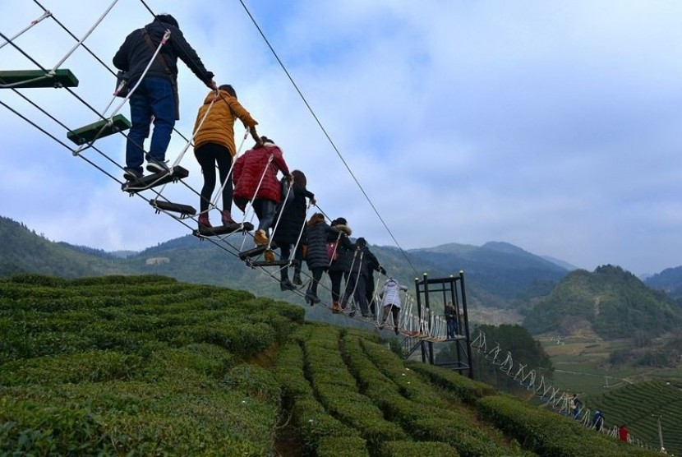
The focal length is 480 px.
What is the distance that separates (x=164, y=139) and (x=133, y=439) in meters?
2.52

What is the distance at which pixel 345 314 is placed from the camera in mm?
10430

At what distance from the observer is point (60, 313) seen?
9.59m

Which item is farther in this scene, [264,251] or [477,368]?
[477,368]

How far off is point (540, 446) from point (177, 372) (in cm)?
683

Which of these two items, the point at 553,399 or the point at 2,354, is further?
the point at 553,399

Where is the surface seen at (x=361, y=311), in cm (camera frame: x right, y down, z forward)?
(46, 193, 1116)

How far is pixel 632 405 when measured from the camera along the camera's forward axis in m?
39.3

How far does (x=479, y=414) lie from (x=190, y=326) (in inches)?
280

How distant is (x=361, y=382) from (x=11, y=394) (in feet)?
26.3

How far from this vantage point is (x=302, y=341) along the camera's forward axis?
14.5 meters

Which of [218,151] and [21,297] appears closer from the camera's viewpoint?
[218,151]

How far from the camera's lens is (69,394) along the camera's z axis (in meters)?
4.29

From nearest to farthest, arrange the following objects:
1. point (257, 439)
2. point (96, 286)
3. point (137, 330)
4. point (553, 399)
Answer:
1. point (257, 439)
2. point (137, 330)
3. point (96, 286)
4. point (553, 399)

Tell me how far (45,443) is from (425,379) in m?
12.6

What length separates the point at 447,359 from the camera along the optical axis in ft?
156

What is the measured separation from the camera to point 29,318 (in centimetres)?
880

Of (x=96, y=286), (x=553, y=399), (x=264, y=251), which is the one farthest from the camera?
(x=553, y=399)

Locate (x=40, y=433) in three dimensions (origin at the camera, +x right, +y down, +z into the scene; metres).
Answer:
(-1.68, 1.15, 2.71)

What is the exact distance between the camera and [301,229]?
25.4 ft

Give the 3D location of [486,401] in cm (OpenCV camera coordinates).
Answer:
(348, 416, 1161)

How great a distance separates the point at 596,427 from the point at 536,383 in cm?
2912

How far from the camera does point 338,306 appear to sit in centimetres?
984
